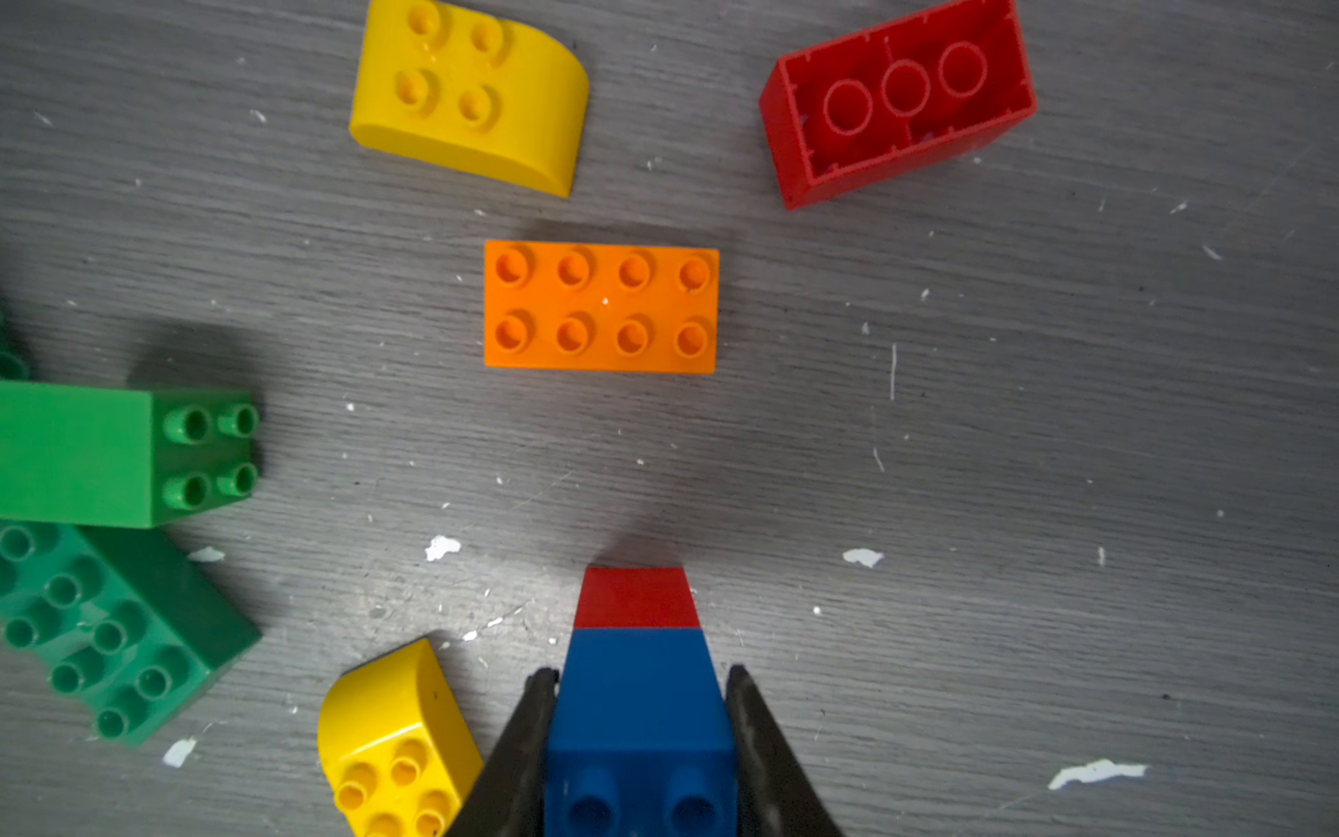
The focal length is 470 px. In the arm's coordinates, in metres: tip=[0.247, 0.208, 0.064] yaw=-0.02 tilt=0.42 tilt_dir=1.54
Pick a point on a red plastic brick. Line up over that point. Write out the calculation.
Red plastic brick: pixel (636, 598)
Going straight down, the gripper lands at: (648, 690)
Error right in the picture ~ -0.003 m
Error up in the picture ~ 0.007 m
Picture right, in the arm's axes = (cos(yaw), sin(yaw)) = (cos(-0.02), sin(-0.02)) = (1.000, -0.020)
Picture up, in the arm's axes = (-sin(yaw), cos(yaw)) = (0.020, 1.000)
Move = error right * picture right + error up * picture up = -0.003 * (1.000, -0.020) + 0.007 * (0.020, 1.000) = (-0.003, 0.007) m
Target = tip + move = (0.247, 0.208) + (-0.003, 0.007) = (0.244, 0.215) m
Length of the move = sqrt((-0.003)**2 + 0.007**2) = 0.008 m
Lined up already (within 0.02 m)? 0.008 < 0.02, so yes
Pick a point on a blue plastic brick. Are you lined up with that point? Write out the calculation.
Blue plastic brick: pixel (643, 695)
Going straight down, the gripper lands at: (648, 690)
Error right in the picture ~ -0.001 m
Error up in the picture ~ 0.005 m
Picture right, in the arm's axes = (cos(yaw), sin(yaw)) = (cos(-0.02), sin(-0.02)) = (1.000, -0.020)
Picture up, in the arm's axes = (-sin(yaw), cos(yaw)) = (0.020, 1.000)
Move = error right * picture right + error up * picture up = -0.001 * (1.000, -0.020) + 0.005 * (0.020, 1.000) = (-0.001, 0.005) m
Target = tip + move = (0.247, 0.208) + (-0.001, 0.005) = (0.246, 0.213) m
Length of the move = sqrt((-0.001)**2 + 0.005**2) = 0.005 m
Lined up (within 0.02 m)? 0.005 < 0.02, so yes
